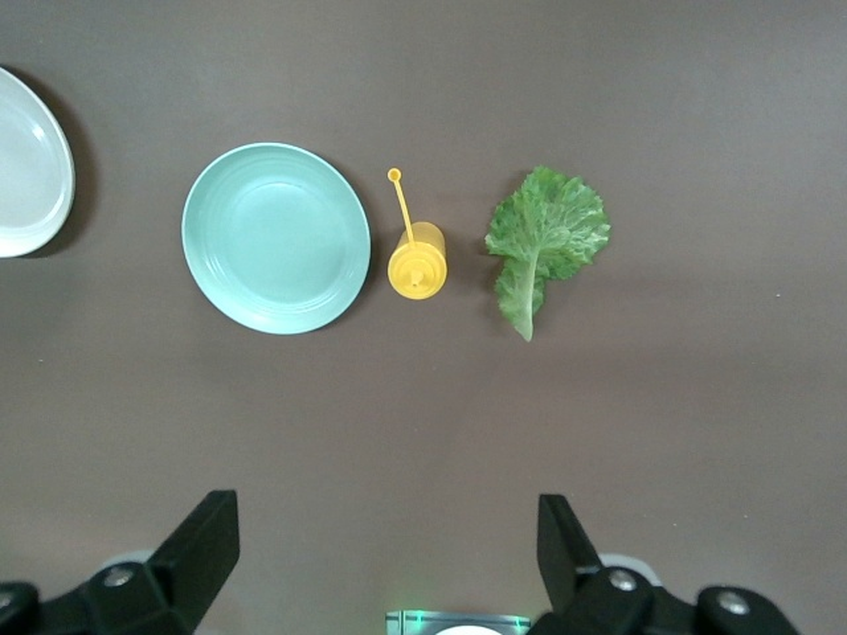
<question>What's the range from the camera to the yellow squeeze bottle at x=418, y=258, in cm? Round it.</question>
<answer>40 cm</answer>
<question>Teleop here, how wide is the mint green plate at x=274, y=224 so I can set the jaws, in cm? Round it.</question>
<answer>20 cm</answer>
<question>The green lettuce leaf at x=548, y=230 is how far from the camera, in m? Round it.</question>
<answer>0.52 m</answer>
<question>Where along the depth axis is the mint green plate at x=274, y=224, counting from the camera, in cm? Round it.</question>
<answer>55 cm</answer>
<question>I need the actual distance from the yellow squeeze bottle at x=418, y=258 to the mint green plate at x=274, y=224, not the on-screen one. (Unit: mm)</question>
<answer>217 mm</answer>
